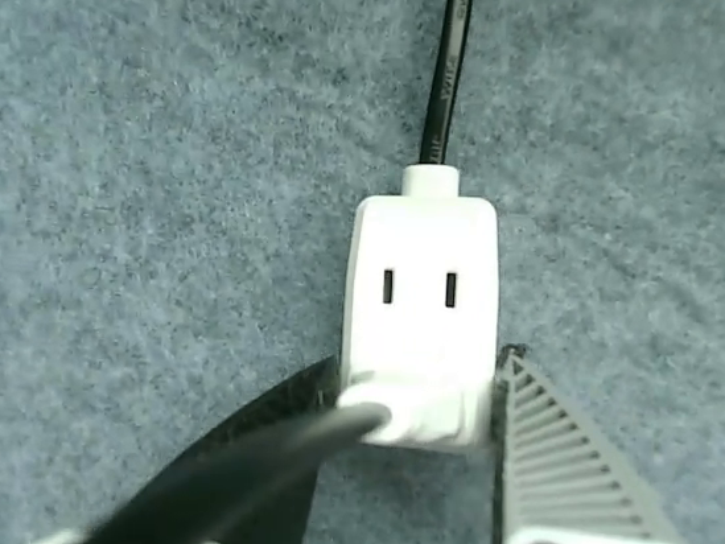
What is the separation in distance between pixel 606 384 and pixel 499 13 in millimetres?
82

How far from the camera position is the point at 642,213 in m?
0.123

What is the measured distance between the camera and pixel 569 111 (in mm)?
126

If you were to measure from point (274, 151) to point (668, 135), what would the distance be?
0.278 ft

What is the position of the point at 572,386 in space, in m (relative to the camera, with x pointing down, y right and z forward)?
(0.024, 0.045, 0.127)

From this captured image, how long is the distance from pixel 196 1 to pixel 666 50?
105 millimetres

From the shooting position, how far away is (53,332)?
0.156 m

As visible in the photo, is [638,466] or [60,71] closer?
[638,466]

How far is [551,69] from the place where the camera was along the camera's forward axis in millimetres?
126

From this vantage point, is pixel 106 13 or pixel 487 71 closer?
pixel 487 71

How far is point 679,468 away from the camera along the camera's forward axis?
0.402ft

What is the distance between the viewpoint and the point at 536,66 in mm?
127

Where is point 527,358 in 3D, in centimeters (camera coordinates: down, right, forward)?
(1.9, 3.6, 12.9)

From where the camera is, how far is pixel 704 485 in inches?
4.79

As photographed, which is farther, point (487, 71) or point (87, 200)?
point (87, 200)

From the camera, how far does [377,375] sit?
11.2cm

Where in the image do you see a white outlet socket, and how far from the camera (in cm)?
(420, 281), 11.3 cm

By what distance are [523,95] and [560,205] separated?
0.081ft
